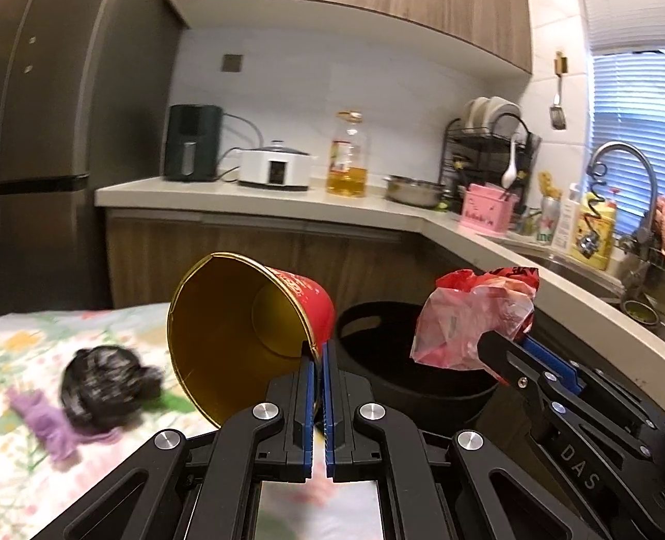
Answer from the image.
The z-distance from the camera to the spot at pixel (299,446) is seven centimetres.
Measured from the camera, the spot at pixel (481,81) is one hundred twenty-nine centimetres away.
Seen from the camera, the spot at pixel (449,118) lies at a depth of one hundred thirty-five centimetres.
